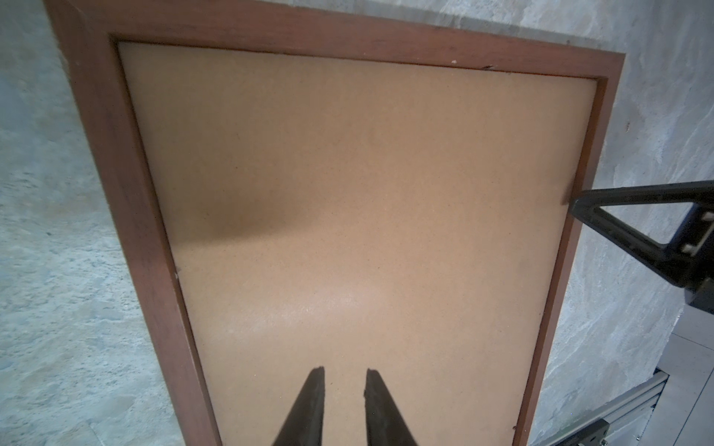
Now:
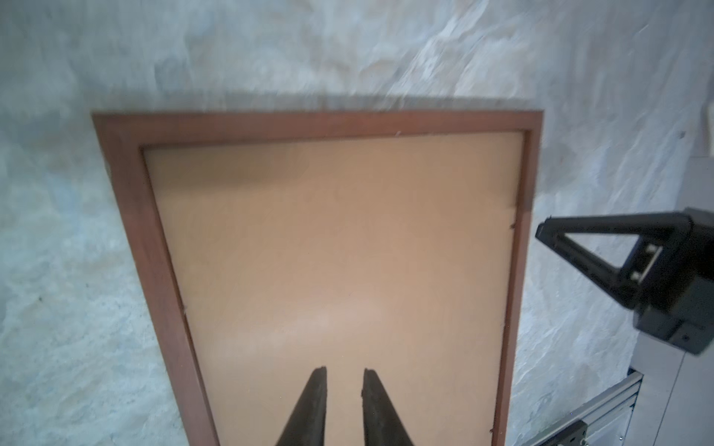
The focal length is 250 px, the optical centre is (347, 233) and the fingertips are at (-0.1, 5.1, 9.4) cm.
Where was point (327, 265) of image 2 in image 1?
[354, 229]
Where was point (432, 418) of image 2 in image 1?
[455, 413]
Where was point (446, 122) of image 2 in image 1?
[512, 54]
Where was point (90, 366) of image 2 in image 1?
[58, 338]
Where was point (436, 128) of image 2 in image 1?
[499, 61]
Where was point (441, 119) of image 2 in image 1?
[509, 47]
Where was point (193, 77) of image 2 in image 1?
out of view
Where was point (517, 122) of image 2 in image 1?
[594, 65]
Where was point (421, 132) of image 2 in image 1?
[480, 66]
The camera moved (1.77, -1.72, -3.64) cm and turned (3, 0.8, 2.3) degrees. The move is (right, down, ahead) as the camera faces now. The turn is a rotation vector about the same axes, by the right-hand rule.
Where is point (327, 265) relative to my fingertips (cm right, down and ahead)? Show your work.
Match in image 1: (354, 229)
Lens distortion: small
With the camera's turn undone = (354, 229) rotated by (-3, -0.8, -2.3) degrees = (351, 242)
Disparity in x = 351 − 327 = 24 px
Pixels from centre = 351 − 347 = 4 px
Depth = (focal length × move right − pixels from centre × move ahead) ÷ disparity = (250 × 1.77 − 4 × (-3.64)) ÷ 24 = (442.5 − (-14.56)) ÷ 24 = 457.06 ÷ 24 = 19.0 cm
Right of the camera = (x − centre x) × depth ÷ focal length = (327 − 347) × 19.0 ÷ 250 = -1.5 cm
Down from the camera = (y − centre y) × depth ÷ focal length = (265 − 233) × 19.0 ÷ 250 = 2.4 cm
Offset = (right, down, depth) − fingertips = (-1.5, 2.4, 19.0) − (-0.1, 5.1, 9.4) = (-1.4, -2.7, 9.6) cm
Between the fingers? no
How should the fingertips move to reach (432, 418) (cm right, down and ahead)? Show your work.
Match in image 1: (455, 413)
Lens distortion: small
With the camera's turn undone = (455, 413) rotated by (-3, -0.8, -2.3) degrees = (463, 428)
Disparity in x = 463 − 432 = 31 px
Pixels from centre = 463 − 347 = 116 px
Depth = (focal length × move right − pixels from centre × move ahead) ÷ disparity = (250 × 1.77 − 116 × (-3.64)) ÷ 31 = (442.5 − (-422.24)) ÷ 31 = 864.74 ÷ 31 = 27.9 cm
Right of the camera ≈ 9.6 cm
Down from the camera ≈ 19.3 cm
Offset = (right, down, depth) − fingertips = (9.6, 19.3, 27.9) − (-0.1, 5.1, 9.4) = (9.7, 14.2, 18.5) cm
Between the fingers? no
